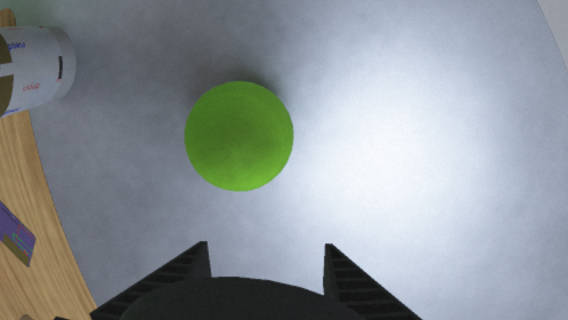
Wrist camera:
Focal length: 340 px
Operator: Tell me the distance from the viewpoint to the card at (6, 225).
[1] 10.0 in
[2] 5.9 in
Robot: [1]
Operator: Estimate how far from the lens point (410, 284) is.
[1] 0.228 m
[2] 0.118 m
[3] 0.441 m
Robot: [1]
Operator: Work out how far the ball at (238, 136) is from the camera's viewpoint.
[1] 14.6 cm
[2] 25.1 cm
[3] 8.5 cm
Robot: [1]
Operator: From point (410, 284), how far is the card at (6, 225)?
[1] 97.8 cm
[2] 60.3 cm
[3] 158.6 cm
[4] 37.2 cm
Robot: [4]
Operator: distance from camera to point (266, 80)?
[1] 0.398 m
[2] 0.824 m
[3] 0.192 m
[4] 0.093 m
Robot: [3]
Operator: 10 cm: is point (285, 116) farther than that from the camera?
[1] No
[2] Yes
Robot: [2]
